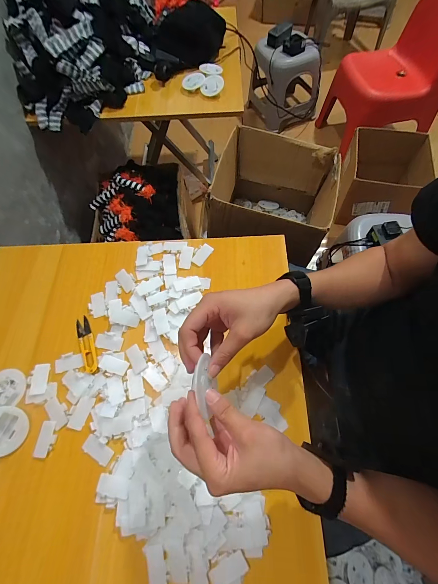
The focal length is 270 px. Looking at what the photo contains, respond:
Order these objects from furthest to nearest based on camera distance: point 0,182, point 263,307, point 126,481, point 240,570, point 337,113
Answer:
1. point 337,113
2. point 0,182
3. point 126,481
4. point 240,570
5. point 263,307

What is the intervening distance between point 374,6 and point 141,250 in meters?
1.832

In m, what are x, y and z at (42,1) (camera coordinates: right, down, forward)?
(-0.407, -0.681, 0.648)

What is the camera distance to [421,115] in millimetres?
1005

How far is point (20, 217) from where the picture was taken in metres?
0.723

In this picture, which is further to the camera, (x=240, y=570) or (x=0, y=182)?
(x=0, y=182)

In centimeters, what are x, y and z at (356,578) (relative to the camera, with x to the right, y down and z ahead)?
(28.9, 59.2, 53.8)

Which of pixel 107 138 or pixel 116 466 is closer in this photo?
pixel 116 466

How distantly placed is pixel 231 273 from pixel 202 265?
6.0 cm

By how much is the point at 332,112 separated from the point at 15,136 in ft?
4.409

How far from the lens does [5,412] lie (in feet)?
1.427

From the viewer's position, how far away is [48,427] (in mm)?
435

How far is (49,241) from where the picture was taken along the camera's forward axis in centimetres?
81.2

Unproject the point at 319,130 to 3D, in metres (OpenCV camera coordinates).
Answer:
(0.562, -0.884, 1.387)

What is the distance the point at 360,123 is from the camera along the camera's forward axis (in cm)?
106.1

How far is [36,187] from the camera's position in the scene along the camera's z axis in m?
0.776

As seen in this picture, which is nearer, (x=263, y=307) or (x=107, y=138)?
(x=263, y=307)

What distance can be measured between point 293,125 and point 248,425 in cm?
152.6

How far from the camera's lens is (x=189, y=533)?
0.356m

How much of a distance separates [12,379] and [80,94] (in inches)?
28.24

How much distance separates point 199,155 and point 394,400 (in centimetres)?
133.5

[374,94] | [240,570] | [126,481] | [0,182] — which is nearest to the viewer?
[240,570]

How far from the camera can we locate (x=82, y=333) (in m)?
0.494
